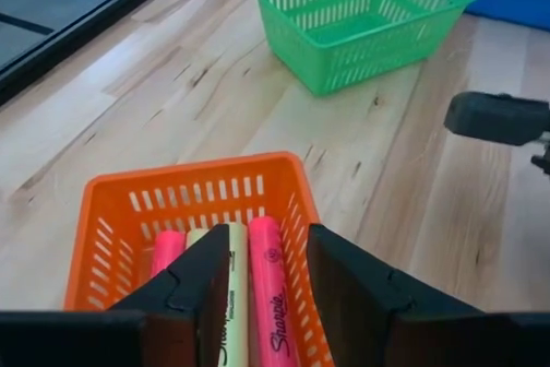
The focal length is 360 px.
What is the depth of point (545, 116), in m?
0.153
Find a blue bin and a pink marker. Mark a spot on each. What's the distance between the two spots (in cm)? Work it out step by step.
Blue bin: at (542, 3), depth ≈ 32.1 cm
Pink marker: at (275, 330), depth ≈ 16.9 cm
Offset across the image ≈ 35.1 cm
Depth offset = 32.1 - 16.9 = 15.2 cm
Total distance = √(offset across the image² + depth offset²) = √(35.1² + 15.2²) = 38.2 cm
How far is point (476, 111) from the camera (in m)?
0.160
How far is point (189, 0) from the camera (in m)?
0.424
